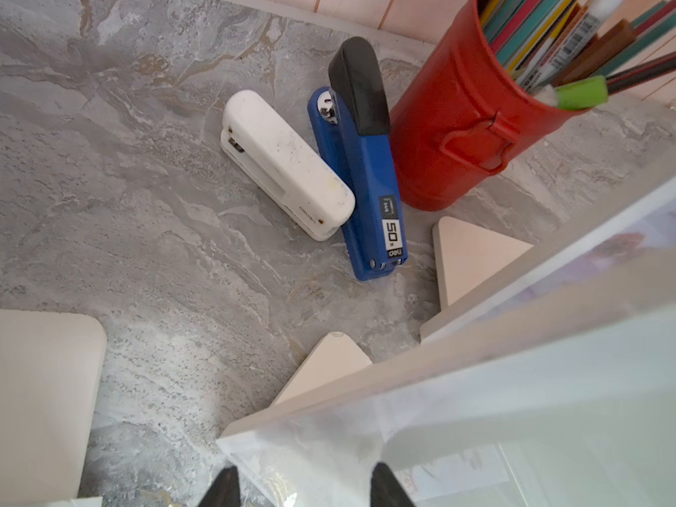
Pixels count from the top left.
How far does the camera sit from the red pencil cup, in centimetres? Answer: 20 centimetres
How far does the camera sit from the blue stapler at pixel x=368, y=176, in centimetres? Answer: 22 centimetres
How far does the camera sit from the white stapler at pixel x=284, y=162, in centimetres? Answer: 21 centimetres
